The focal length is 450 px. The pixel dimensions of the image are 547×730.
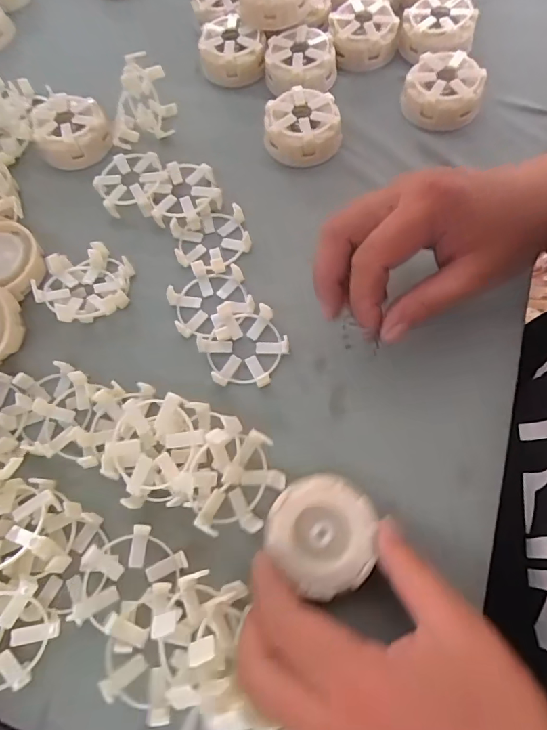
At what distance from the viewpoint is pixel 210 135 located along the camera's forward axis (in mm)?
382

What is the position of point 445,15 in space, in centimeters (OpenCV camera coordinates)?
(14.4, -29.2, 37.3)

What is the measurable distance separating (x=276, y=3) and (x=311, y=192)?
16.7cm

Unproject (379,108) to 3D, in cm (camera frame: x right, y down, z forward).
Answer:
(9.3, -22.4, 38.9)

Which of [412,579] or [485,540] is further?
[485,540]

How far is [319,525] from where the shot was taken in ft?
0.822

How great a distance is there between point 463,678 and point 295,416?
155mm

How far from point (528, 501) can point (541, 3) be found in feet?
1.556

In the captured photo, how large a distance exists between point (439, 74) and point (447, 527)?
13.55 inches

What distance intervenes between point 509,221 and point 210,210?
8.46 inches

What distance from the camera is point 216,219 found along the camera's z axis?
354mm

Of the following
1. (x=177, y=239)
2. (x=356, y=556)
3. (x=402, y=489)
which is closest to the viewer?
(x=356, y=556)

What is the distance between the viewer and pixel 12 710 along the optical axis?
236 mm

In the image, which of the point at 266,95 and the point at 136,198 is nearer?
the point at 136,198

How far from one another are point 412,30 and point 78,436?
0.421 m

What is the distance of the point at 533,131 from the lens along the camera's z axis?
361 millimetres

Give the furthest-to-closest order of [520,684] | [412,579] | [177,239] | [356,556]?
[177,239], [356,556], [412,579], [520,684]

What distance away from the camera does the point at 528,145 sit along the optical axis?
0.357m

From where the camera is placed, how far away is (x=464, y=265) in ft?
0.777

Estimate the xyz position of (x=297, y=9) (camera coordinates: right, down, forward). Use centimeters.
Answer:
(2.1, -30.6, 38.3)

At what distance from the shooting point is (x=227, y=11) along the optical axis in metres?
0.400

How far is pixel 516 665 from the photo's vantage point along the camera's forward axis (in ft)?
0.601

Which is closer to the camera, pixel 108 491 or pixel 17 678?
pixel 17 678
